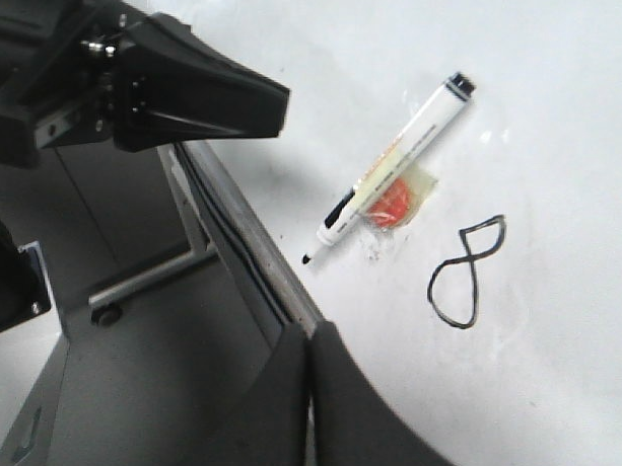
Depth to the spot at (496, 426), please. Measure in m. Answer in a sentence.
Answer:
The distance between the lens and the spot at (496, 426) is 0.238 m.
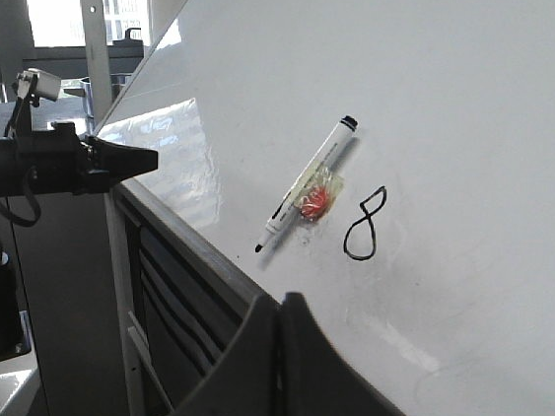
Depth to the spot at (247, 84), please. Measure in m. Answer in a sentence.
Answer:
The distance between the lens and the spot at (247, 84) is 0.595 m.
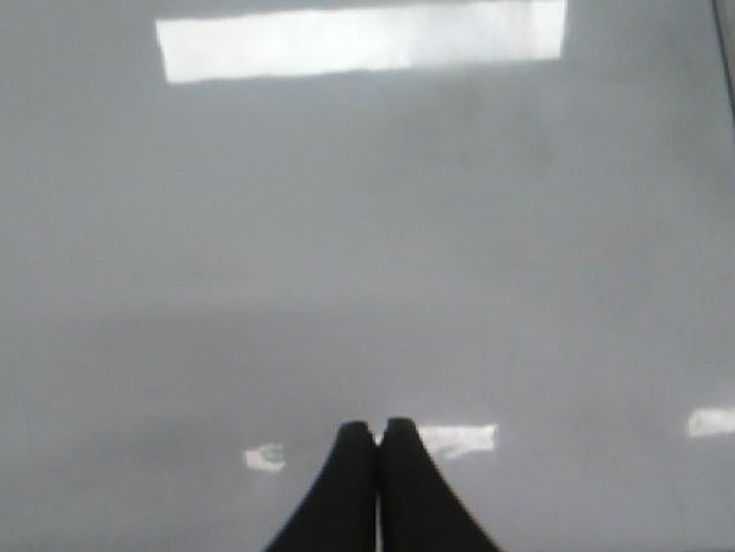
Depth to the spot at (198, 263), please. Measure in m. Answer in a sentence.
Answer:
The distance between the lens and the spot at (198, 263) is 0.193 m.
